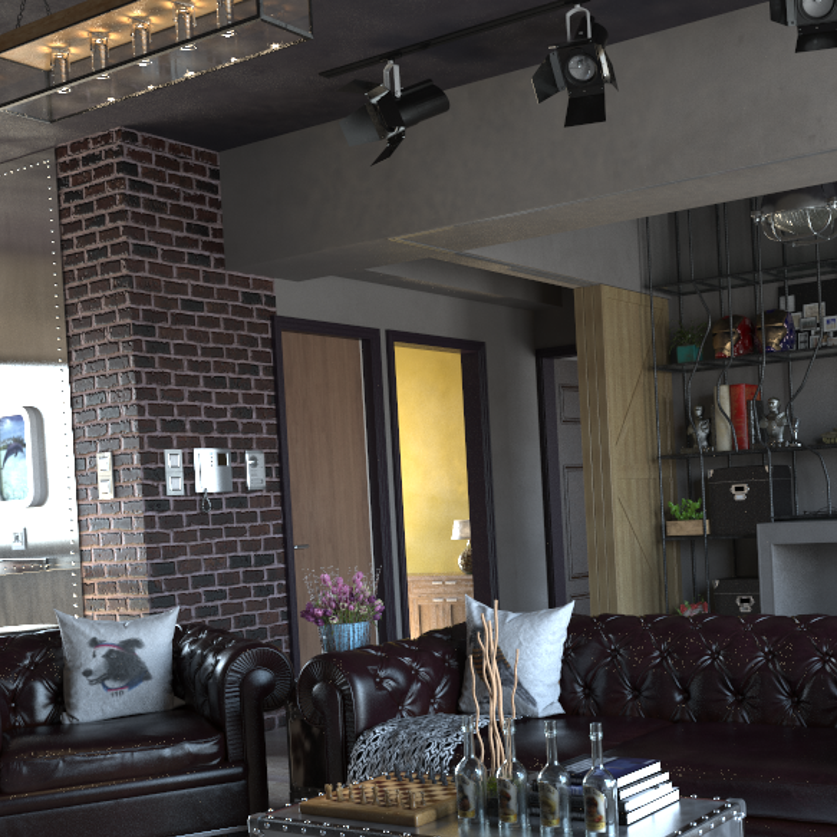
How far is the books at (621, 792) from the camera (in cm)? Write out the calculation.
Endpoints: (575, 795), (667, 781)
Real size ≈ 25.7 cm
Size in the image = √((667 - 575)² + (795 - 781)²) = 93 px
Focal length ≈ 1270 px
Distance = focal length × real size / size in the image = 1270 × 25.7 / 93 = 351.0 cm
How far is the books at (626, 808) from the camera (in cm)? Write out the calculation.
Endpoints: (572, 807), (679, 798)
Real size ≈ 29.4 cm
Size in the image = √((679 - 572)² + (807 - 798)²) = 107 px
Distance = focal length × real size / size in the image = 1270 × 29.4 / 107 = 349.0 cm
